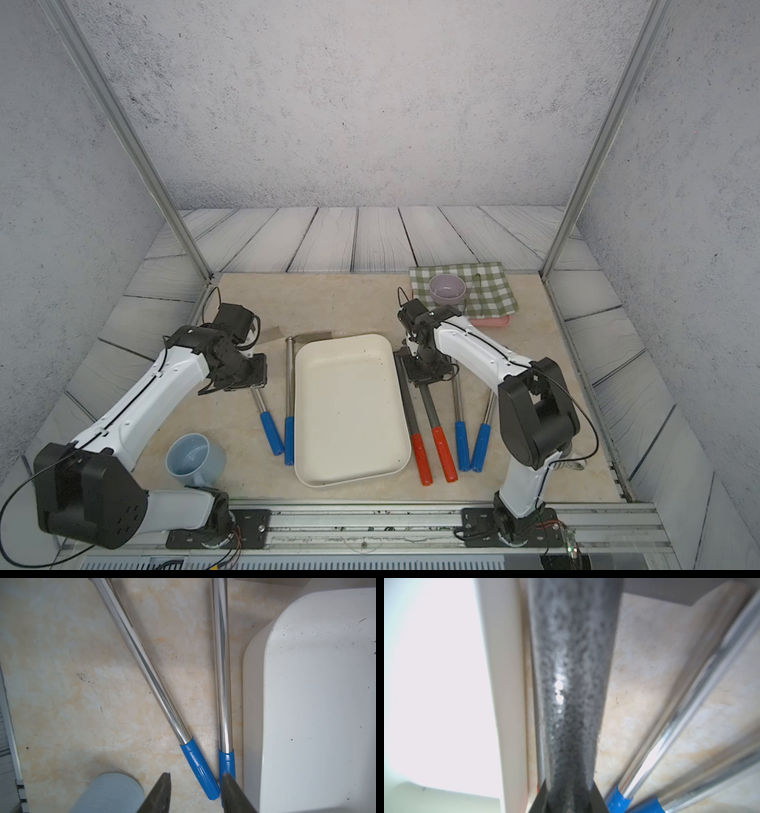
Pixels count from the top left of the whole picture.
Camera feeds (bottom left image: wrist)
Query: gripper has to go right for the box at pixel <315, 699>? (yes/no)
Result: Yes
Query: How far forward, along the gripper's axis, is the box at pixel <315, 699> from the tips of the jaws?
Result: The forward offset of the box at pixel <315, 699> from the gripper's fingertips along the gripper's pointing direction is 128 millimetres.
